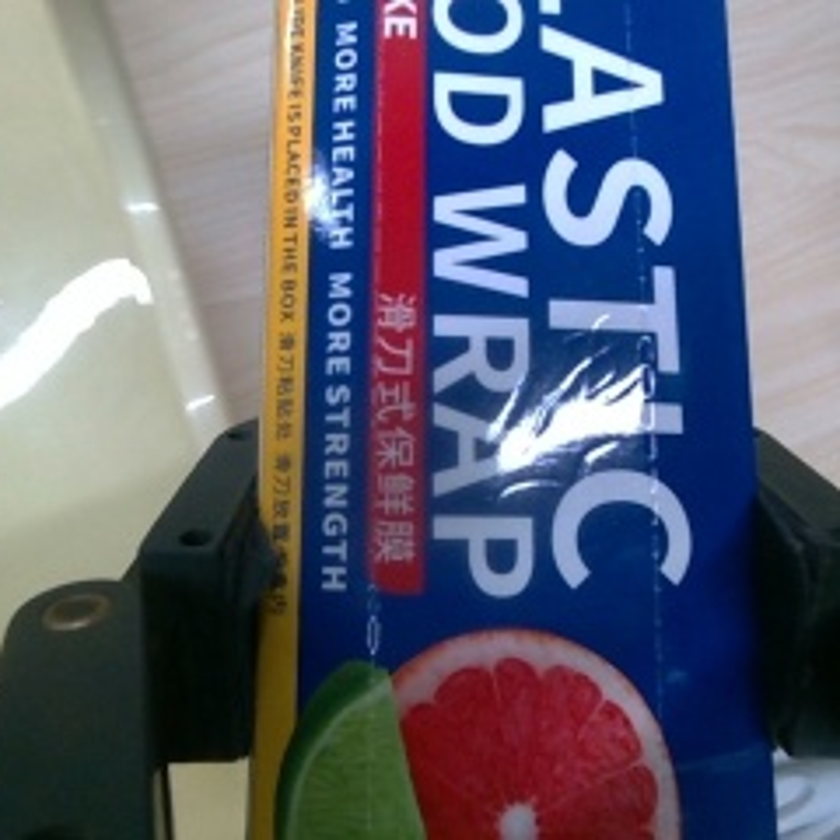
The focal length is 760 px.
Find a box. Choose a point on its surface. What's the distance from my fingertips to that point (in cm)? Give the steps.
Where the fingertips would meet: at (478, 470), depth ≈ 11.4 cm
Box: at (509, 694), depth ≈ 7.7 cm
Forward = object depth - fingertip depth = 7.7 - 11.4 = -3.7 cm
Right of the fingertips ≈ 0.0 cm
Down from the fingertips ≈ 2.1 cm
Distance = √(forward² + right² + down²) = √((-3.7)² + 0.0² + 2.1²) = 4.3 cm
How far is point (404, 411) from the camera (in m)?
0.083
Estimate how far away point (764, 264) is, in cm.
37.5
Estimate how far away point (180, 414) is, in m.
0.322
